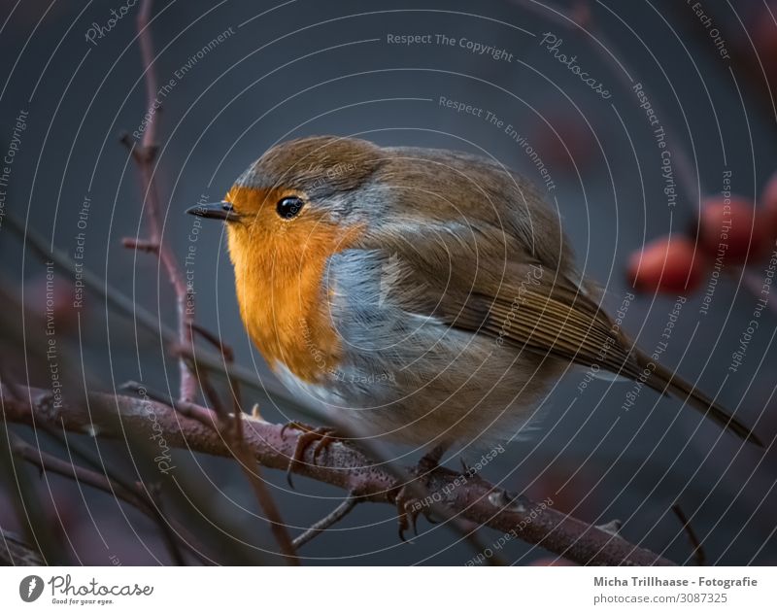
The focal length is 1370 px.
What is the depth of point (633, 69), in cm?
29.5
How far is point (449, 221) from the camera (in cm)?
29.9
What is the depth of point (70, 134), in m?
0.282
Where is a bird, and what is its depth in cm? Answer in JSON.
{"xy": [421, 291], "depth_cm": 29.8}
